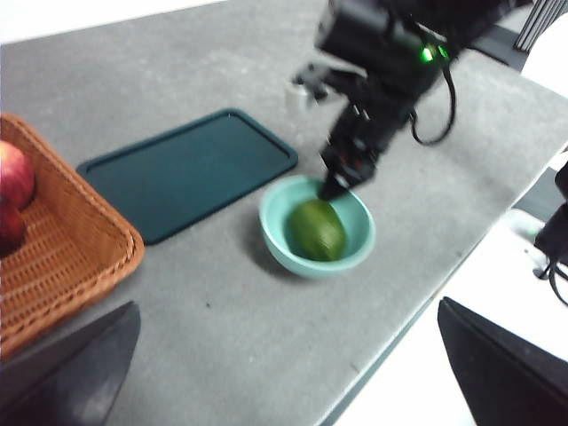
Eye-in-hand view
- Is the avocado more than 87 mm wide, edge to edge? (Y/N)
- N
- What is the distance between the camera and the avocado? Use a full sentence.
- In this image, the depth of the avocado is roughly 448 mm.
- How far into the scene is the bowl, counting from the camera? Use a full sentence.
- The estimated depth of the bowl from the camera is 429 mm.
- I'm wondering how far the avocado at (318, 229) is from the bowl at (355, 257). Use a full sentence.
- The vector from the bowl to the avocado has a length of 52 mm.
